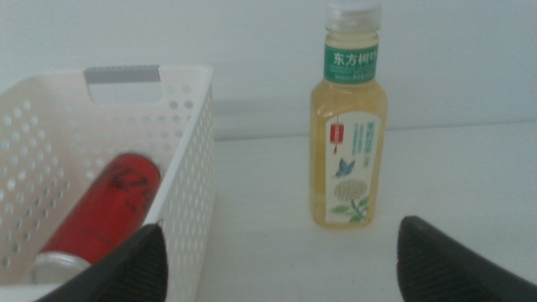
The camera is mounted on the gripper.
Input: What's the straight-line gap from fingertip to the white basket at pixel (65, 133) in centimeters?
Output: 35.3cm.
Input: What's the straight-line gap from fingertip to the bottle at pixel (349, 101) in centimeters?
Output: 19.4cm.
